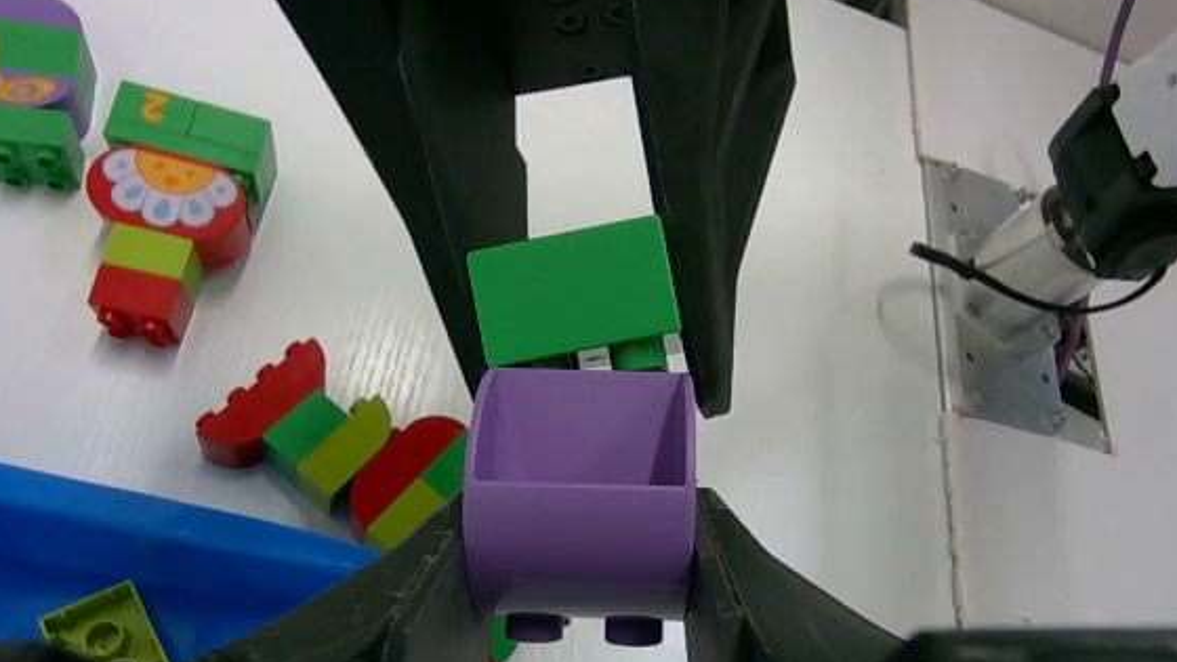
If the yellow-green lego at (108, 629) were moved to the other side of the purple lego at (581, 457), which way would it travel in the picture, right or left?
right

Using pixel coordinates with the origin at the top-left corner, does the purple lego at (581, 457) have a smaller x value than the yellow-green lego at (108, 629)?
no

If I push the bright blue rectangular plastic tray at (34, 541) from its right side, will it move toward the centre or away from the centre of the photo?
away from the centre

